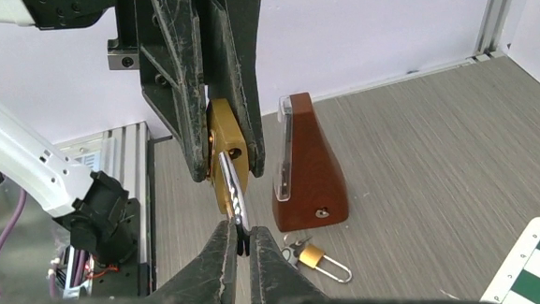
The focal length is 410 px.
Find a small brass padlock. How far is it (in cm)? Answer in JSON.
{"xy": [312, 254], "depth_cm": 55.6}
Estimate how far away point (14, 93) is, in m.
0.74
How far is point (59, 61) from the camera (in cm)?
70.8
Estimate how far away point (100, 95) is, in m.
0.78
